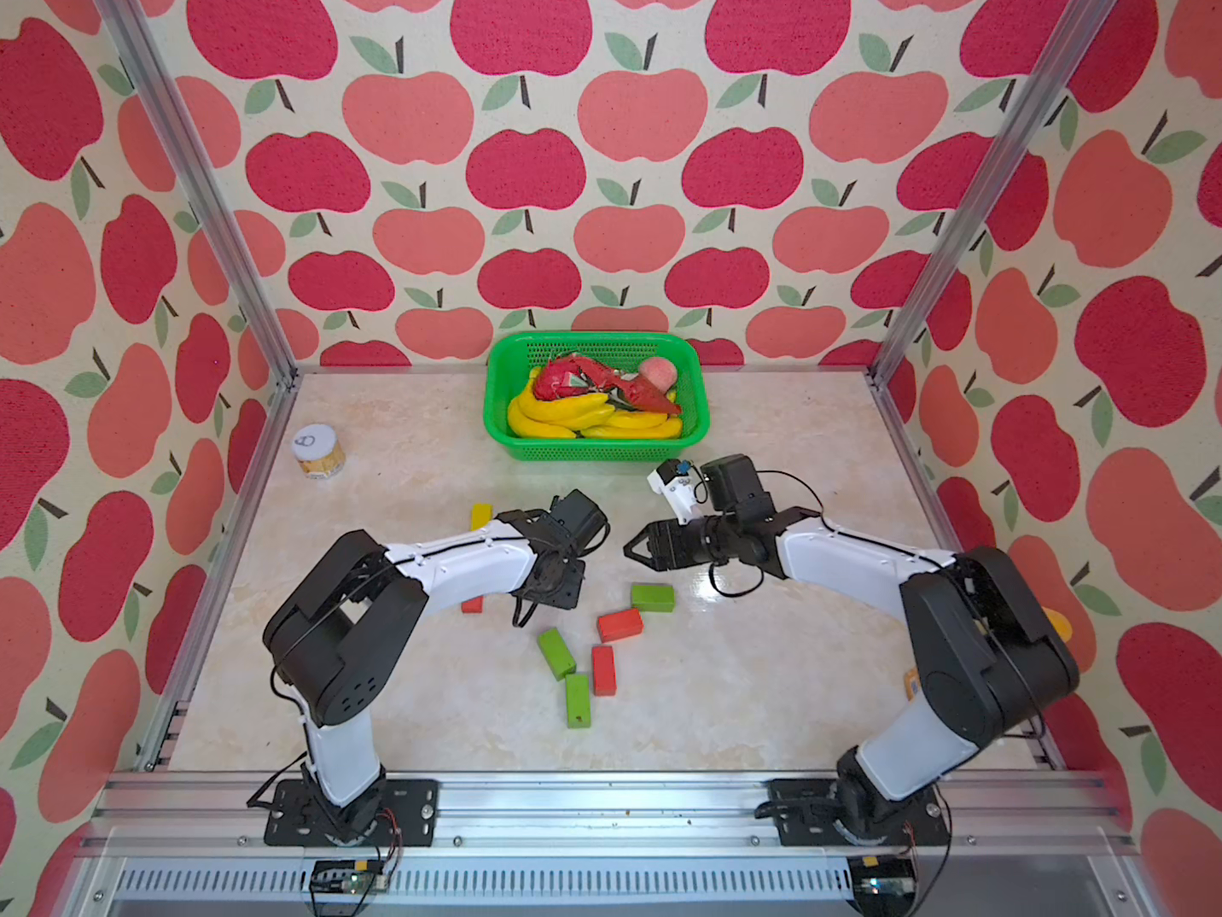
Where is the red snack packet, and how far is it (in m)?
(561, 377), 1.104 m
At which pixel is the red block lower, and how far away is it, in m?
(603, 657), 0.863 m
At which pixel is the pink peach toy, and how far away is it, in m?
(663, 371), 1.135 m
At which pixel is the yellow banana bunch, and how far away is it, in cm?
(596, 417), 104.9 cm
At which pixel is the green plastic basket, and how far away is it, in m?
(510, 356), 1.153 m
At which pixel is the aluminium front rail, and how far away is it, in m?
(1085, 861), 0.730 m
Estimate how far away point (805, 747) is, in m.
0.809
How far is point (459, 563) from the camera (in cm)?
56.7
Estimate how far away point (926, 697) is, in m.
0.510
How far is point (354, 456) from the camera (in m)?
1.109
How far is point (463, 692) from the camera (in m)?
0.850
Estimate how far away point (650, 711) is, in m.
0.835
